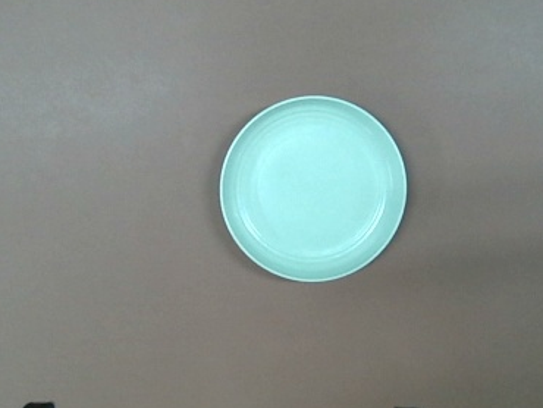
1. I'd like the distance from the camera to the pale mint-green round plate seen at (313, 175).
24.7in
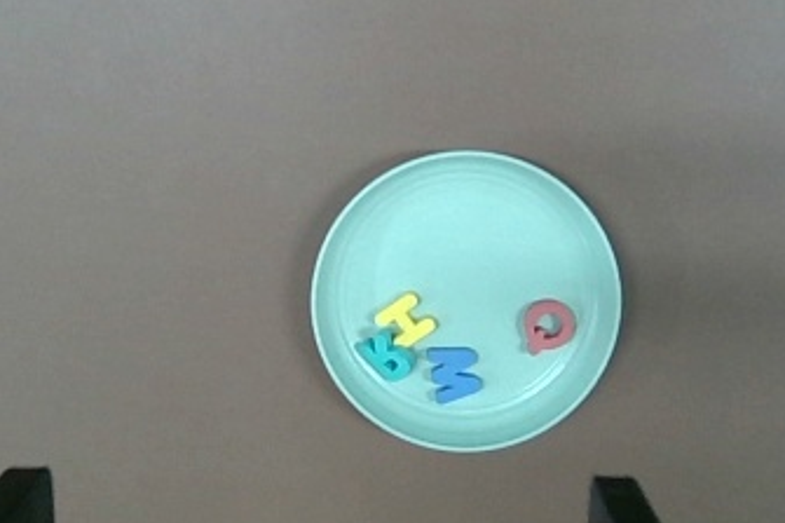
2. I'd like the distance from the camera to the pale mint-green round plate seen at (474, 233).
23.7in
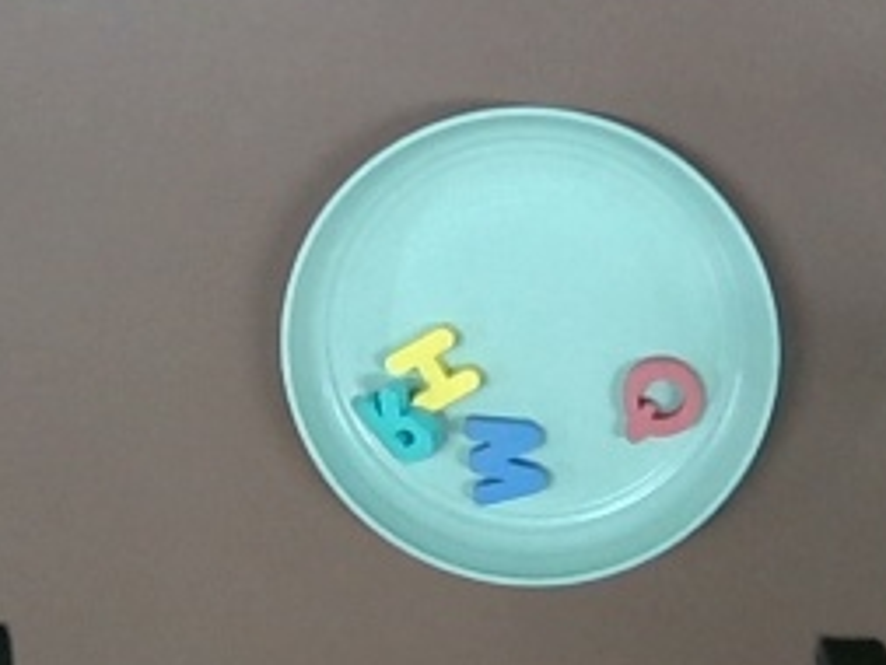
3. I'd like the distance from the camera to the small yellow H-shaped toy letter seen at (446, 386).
22.3in
